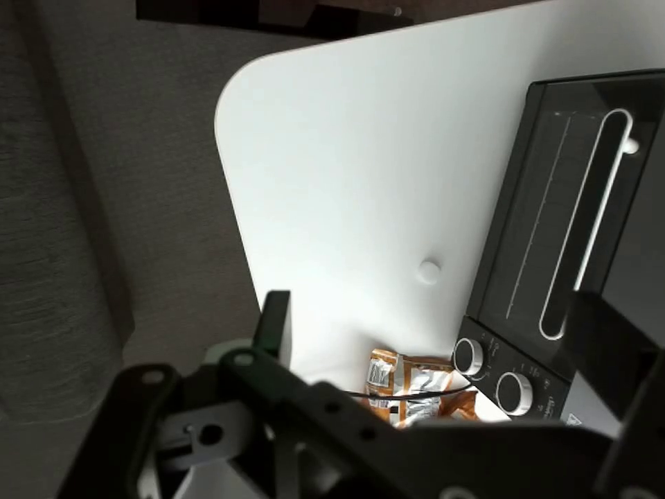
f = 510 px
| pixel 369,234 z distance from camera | 0.630 m. |
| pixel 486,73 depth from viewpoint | 0.607 m. |
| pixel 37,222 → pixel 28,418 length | 0.374 m. |
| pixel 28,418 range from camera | 0.953 m. |
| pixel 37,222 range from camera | 0.891 m. |
